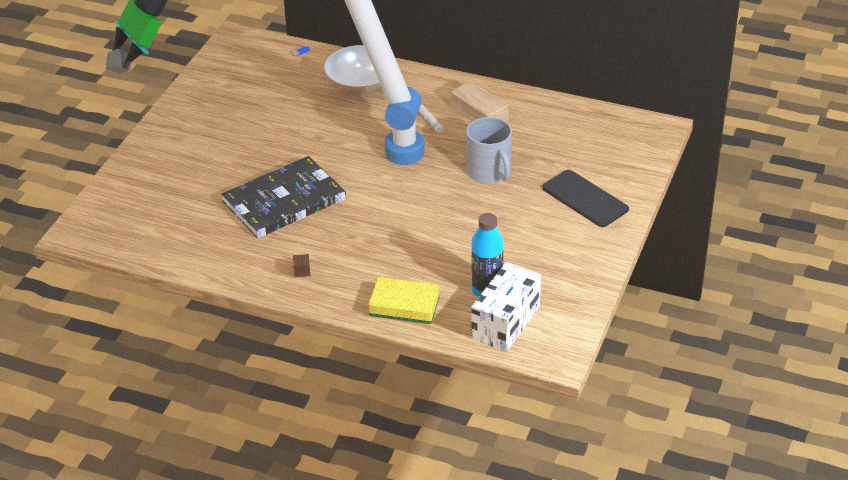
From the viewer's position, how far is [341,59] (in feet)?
10.47

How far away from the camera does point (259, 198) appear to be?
289.1 centimetres

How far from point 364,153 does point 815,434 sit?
1.20 meters

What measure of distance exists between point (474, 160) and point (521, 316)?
1.318 ft

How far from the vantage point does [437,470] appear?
11.159 feet

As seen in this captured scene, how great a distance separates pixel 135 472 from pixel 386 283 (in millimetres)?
994

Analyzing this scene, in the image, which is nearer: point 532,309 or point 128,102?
point 532,309

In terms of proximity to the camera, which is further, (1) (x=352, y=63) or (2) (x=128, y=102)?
(2) (x=128, y=102)

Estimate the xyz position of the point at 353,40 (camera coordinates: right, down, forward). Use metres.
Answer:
(-0.160, -0.453, 3.649)

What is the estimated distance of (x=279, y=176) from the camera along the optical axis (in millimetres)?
2937

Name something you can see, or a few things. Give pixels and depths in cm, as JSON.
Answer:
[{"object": "sponge", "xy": [404, 300], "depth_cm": 266.9}, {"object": "phone", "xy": [585, 198], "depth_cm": 288.7}]

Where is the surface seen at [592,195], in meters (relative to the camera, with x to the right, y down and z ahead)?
(0.303, -0.080, 2.893)

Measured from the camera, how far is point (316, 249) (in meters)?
2.81

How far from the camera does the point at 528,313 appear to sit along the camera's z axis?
104.32 inches

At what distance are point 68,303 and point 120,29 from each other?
100.1 centimetres

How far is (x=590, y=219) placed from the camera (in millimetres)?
2848

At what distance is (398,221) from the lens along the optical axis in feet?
9.39

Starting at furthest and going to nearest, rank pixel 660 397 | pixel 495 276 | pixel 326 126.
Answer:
pixel 660 397 > pixel 326 126 > pixel 495 276
